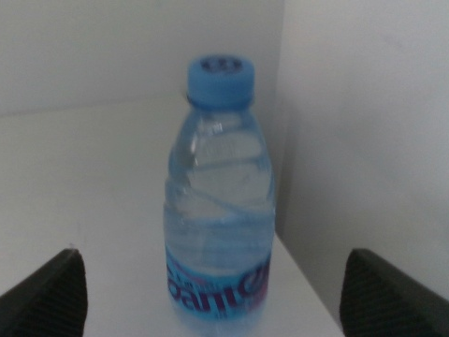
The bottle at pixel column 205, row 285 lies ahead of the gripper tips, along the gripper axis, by 0.097 m.
